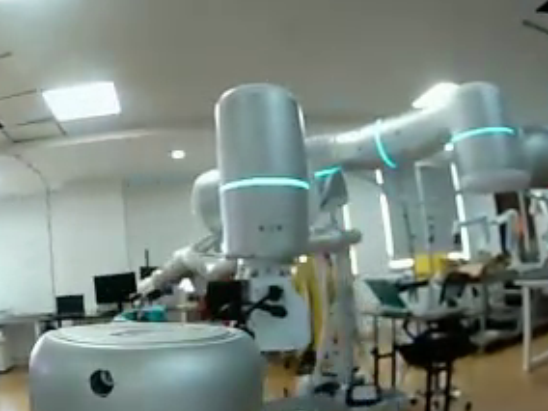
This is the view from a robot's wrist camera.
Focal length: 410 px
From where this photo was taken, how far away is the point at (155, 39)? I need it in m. 2.555m.
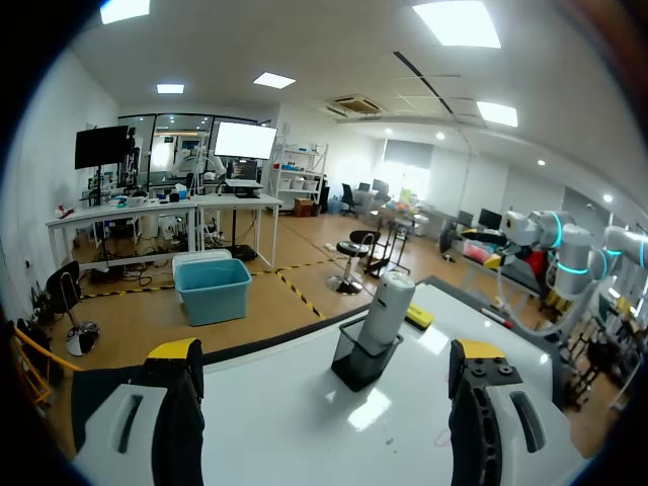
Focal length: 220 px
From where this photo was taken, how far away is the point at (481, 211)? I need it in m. 3.538m.
